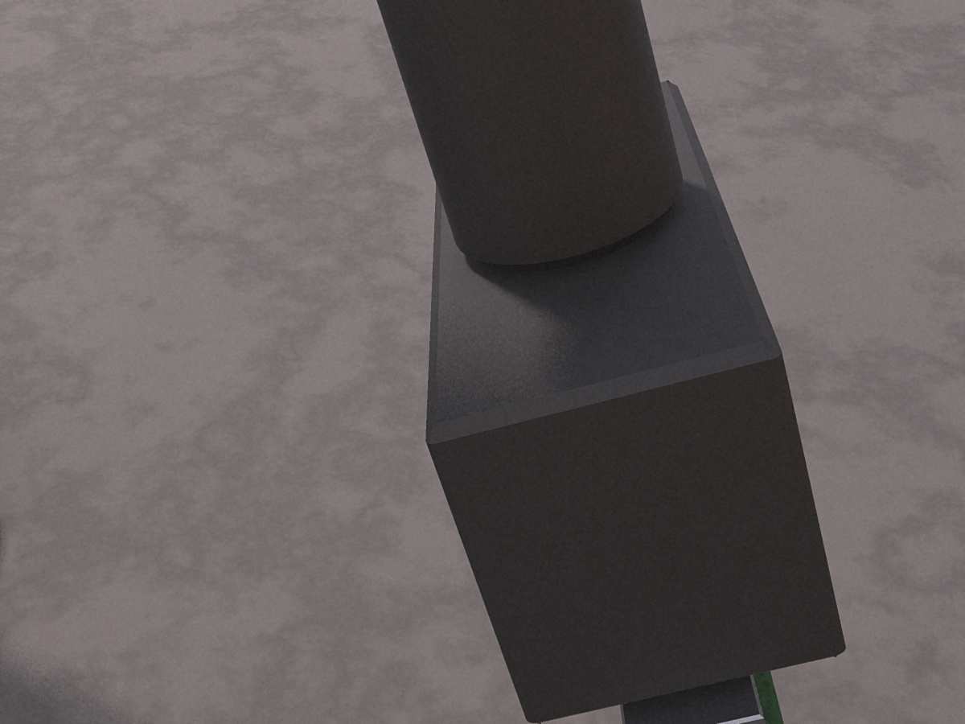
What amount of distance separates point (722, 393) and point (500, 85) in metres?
0.06

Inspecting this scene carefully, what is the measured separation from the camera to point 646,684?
0.23 m

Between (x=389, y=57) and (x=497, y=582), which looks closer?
(x=497, y=582)

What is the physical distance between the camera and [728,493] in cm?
21.8

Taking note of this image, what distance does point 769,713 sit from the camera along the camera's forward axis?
28.1 cm

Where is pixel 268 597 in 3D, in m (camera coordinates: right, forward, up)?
(-0.071, 0.497, -0.078)

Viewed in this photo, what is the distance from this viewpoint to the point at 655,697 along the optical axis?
23.9 cm

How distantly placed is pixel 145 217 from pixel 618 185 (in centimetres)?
46.6

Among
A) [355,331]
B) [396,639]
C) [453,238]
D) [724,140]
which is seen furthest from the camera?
[724,140]

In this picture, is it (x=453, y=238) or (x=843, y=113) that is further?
(x=843, y=113)

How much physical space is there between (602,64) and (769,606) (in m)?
0.09

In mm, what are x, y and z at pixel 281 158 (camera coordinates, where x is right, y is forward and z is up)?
(-95, 708, 96)

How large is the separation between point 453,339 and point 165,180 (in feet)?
1.60

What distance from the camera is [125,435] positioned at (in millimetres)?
558

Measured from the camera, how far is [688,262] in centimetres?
23.5

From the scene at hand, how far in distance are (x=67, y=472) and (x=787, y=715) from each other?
10.50 inches

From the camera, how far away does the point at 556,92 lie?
0.749 feet

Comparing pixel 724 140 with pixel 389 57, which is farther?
pixel 389 57

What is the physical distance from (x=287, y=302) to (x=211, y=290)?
0.112 ft

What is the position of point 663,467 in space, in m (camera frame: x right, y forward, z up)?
(0.026, 0.215, -0.015)

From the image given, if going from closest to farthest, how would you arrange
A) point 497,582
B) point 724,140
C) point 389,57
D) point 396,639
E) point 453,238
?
point 497,582
point 453,238
point 396,639
point 724,140
point 389,57

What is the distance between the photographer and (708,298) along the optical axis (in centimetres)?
22.3

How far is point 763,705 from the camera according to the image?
11.06 inches
